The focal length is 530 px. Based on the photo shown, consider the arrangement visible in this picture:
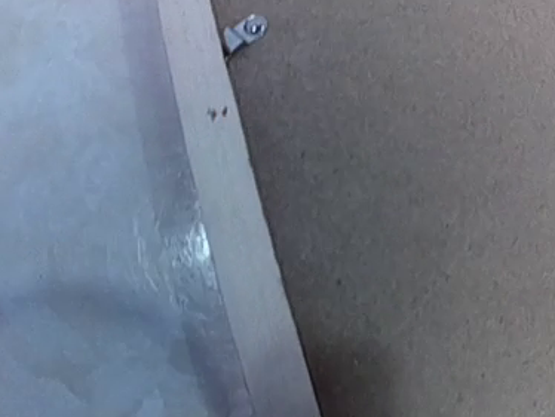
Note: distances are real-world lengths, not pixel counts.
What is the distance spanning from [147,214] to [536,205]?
11.9 cm

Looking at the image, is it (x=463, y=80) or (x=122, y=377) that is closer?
(x=122, y=377)

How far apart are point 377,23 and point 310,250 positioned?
7.9cm

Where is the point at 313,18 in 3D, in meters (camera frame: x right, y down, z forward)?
(0.011, -0.062, 0.164)

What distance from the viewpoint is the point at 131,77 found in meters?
0.158

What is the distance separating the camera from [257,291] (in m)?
0.134

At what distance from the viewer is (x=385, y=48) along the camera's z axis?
0.162 m

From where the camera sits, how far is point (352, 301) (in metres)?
0.144

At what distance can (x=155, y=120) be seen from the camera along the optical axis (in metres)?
0.155

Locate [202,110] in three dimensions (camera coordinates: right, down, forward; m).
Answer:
(-0.021, -0.028, 0.147)

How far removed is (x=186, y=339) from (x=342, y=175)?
0.211 ft

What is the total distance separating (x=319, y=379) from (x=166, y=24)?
0.378ft

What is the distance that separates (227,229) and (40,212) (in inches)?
2.32

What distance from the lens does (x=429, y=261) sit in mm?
147

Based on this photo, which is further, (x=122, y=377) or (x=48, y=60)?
(x=48, y=60)

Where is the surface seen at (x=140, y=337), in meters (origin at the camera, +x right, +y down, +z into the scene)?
(-0.039, 0.035, 0.141)

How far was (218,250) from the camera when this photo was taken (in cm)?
13.8

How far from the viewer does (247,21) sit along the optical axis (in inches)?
6.42

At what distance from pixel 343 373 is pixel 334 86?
0.085 m

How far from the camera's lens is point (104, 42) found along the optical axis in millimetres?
160
